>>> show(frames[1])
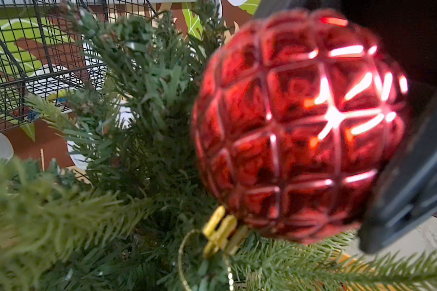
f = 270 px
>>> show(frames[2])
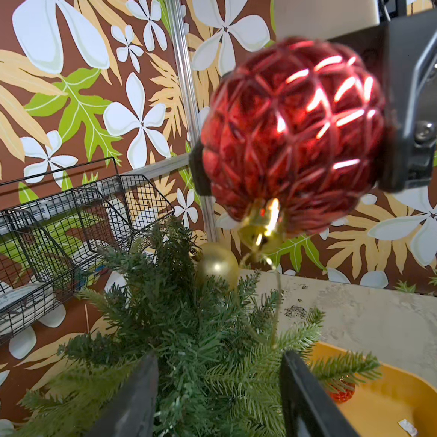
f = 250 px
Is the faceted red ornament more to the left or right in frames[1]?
Right.
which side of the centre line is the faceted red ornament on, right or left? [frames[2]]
Right.
